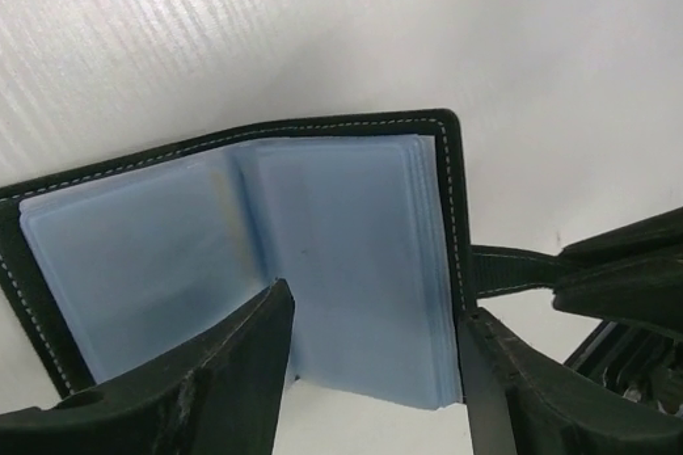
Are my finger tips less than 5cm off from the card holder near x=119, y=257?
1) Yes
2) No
2
